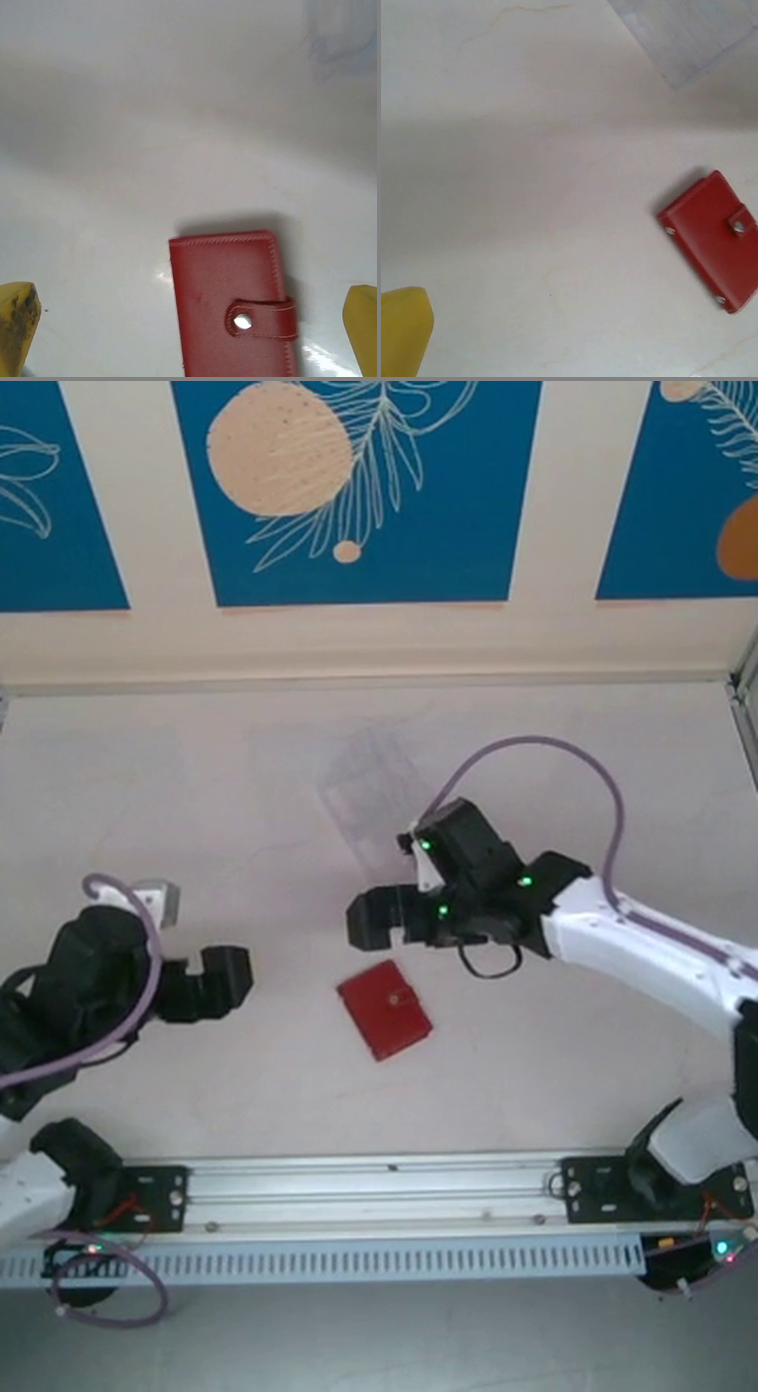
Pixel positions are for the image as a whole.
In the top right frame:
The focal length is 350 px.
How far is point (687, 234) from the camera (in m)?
0.296
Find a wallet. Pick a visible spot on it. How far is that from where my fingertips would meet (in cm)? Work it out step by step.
Where the fingertips would meet: pixel (603, 303), depth ≈ 9.4 cm
Wallet: pixel (719, 240), depth ≈ 30.5 cm
Forward = object depth − fingertip depth = 30.5 − 9.4 = 21.1 cm
Right of the fingertips ≈ 10.5 cm
Down from the fingertips ≈ 2.4 cm
Distance = √(forward² + right² + down²) = √(21.1² + 10.5² + 2.4²) = 23.7 cm
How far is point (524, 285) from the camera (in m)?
0.255
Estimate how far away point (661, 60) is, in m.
0.367
